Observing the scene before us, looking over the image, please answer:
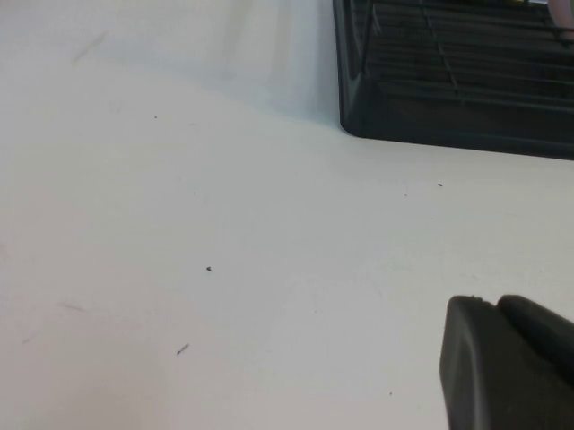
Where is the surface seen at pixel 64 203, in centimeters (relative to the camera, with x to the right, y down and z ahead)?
(-13.9, -1.0, 34.0)

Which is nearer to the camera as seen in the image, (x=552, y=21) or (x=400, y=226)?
(x=400, y=226)

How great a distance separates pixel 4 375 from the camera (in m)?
0.254

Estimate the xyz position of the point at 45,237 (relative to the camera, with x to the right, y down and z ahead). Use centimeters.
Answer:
(-14.1, 1.0, 31.8)

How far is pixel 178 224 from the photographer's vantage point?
12.98 inches

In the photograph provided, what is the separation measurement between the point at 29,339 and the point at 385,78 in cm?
27.4

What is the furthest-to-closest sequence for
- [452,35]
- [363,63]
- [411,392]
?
[452,35] → [363,63] → [411,392]

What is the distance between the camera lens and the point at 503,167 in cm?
38.3

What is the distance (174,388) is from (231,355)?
3.0 cm

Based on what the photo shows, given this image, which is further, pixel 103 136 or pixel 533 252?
pixel 103 136

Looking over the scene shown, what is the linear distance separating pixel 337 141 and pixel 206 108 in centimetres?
10.4

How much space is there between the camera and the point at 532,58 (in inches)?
18.11

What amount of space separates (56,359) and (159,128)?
0.191m

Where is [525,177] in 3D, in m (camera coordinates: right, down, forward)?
(0.161, -0.029, 0.375)

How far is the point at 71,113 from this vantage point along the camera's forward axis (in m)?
0.407

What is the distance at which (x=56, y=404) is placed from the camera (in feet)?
0.804

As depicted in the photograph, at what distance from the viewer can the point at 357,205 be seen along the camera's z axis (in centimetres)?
34.7

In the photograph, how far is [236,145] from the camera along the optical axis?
0.386 metres

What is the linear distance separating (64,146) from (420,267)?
252mm

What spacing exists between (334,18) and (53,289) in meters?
0.372

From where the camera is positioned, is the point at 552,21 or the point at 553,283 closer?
the point at 553,283

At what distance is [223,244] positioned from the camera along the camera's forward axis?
319 millimetres

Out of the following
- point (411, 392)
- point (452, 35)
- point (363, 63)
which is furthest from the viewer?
point (452, 35)
